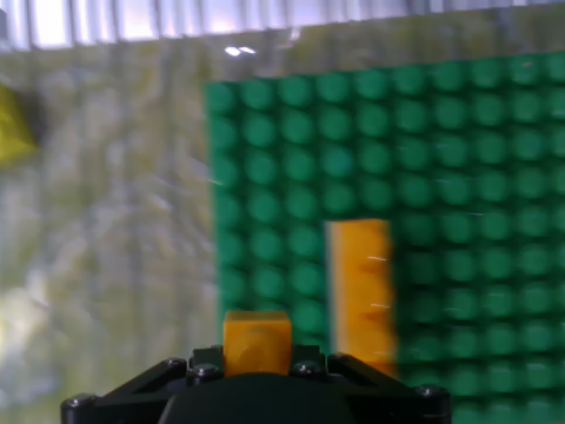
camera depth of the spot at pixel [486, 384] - 17.9 inches.
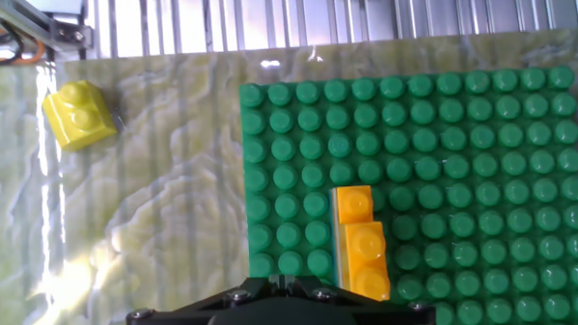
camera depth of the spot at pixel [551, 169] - 19.2 inches.
